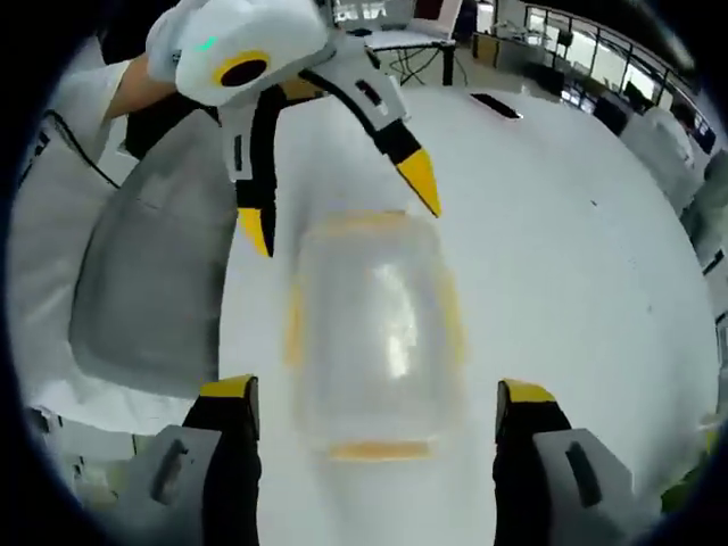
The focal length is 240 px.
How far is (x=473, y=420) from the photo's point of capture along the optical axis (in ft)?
0.57

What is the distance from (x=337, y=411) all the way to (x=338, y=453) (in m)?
0.04

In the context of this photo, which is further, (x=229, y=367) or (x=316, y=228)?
(x=316, y=228)

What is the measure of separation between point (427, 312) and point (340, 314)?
83 millimetres

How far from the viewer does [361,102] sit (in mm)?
106

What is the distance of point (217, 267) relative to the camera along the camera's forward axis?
29.0cm

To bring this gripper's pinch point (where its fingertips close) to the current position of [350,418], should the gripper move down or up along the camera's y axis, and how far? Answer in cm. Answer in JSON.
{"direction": "down", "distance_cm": 6.9}

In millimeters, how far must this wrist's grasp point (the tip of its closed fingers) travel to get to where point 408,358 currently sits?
83

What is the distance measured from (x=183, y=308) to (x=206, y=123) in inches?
12.98

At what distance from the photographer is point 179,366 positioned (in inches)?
6.98

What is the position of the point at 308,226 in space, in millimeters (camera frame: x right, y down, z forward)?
(-79, -62, 286)

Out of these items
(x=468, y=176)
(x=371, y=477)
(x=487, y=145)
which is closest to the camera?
(x=371, y=477)

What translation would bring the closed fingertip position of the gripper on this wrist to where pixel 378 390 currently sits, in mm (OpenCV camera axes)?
(-7, 45, 68)

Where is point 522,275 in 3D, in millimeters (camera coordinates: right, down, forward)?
(165, -1, 230)

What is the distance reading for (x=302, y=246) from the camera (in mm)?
273

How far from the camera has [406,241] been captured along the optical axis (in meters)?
0.26

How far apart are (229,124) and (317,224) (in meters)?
0.18

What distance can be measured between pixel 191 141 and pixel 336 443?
46.7 centimetres

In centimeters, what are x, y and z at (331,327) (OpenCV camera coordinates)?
(-4.0, 4.8, 22.6)

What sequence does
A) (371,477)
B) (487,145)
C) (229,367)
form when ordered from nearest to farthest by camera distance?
(371,477), (229,367), (487,145)

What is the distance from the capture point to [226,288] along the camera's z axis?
0.851 feet

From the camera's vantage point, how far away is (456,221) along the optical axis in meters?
0.27

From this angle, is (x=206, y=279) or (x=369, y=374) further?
(x=206, y=279)

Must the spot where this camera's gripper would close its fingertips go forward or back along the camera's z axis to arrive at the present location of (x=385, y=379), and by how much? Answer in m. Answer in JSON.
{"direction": "forward", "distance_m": 0.072}

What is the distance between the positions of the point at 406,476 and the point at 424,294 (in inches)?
6.95

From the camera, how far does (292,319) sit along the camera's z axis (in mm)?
233

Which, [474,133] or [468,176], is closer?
[468,176]
